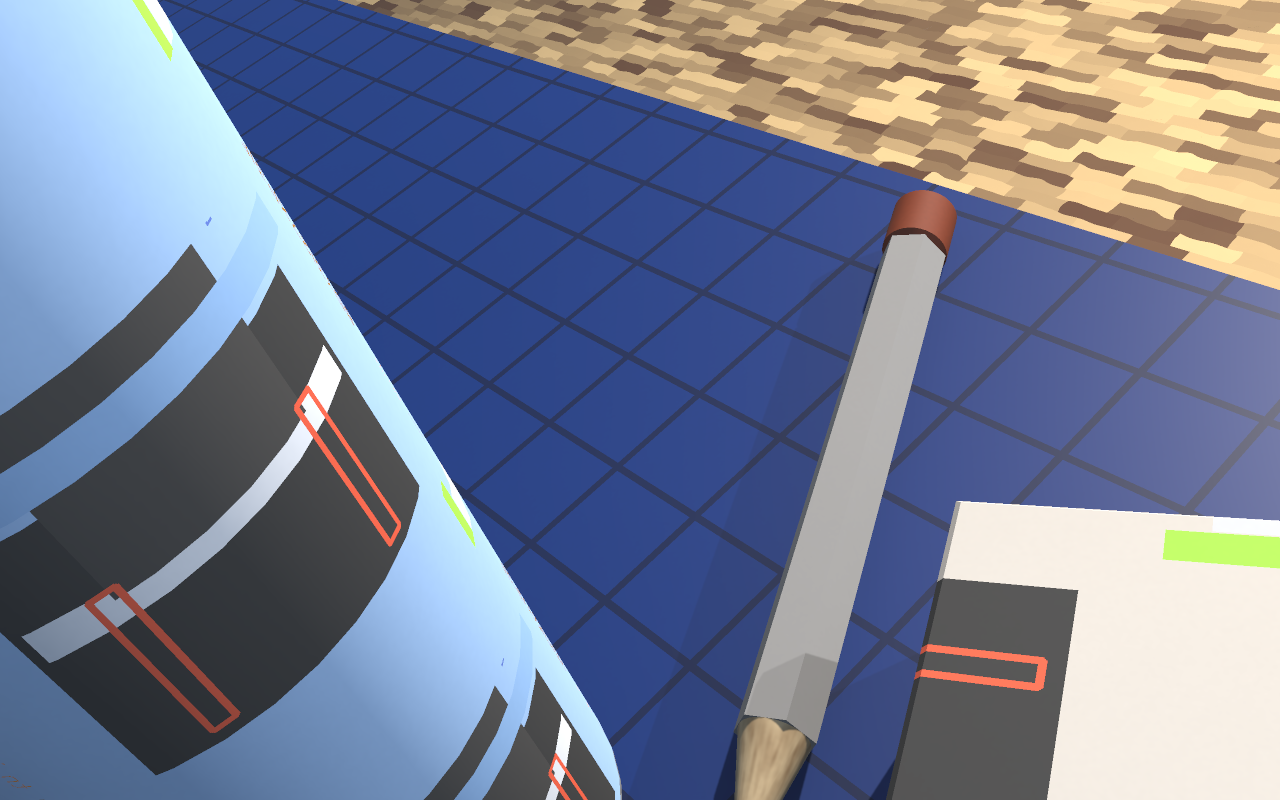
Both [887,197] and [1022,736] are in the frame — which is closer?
[1022,736]

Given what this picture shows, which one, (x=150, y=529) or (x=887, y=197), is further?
(x=887, y=197)

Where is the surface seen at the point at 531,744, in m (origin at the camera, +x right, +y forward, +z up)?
(-0.011, 0.134, -0.036)

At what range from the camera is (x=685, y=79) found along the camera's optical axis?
1667 mm

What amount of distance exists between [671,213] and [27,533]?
0.589 feet

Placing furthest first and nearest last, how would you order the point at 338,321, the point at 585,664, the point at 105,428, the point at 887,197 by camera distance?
1. the point at 887,197
2. the point at 585,664
3. the point at 338,321
4. the point at 105,428

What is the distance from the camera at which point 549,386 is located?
8.92 inches

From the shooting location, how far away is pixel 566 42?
6.088 ft

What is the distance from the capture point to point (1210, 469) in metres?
0.170

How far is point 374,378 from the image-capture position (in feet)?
0.379

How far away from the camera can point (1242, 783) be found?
115 millimetres

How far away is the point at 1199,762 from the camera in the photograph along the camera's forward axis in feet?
0.385

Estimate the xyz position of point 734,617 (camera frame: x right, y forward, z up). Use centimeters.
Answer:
(1.3, 17.7, -3.0)

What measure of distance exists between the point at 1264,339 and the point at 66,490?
0.161 metres

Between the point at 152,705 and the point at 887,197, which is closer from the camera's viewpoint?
the point at 152,705

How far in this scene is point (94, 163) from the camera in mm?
83

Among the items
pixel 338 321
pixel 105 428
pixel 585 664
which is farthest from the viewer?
pixel 585 664

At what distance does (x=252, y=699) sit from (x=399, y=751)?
0.058ft

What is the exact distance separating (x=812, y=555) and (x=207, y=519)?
0.092 metres

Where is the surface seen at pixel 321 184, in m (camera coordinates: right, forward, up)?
(-0.077, 0.309, 0.052)

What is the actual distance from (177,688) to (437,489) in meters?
0.032

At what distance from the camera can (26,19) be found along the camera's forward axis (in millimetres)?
78

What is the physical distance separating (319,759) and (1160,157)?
4.257 feet
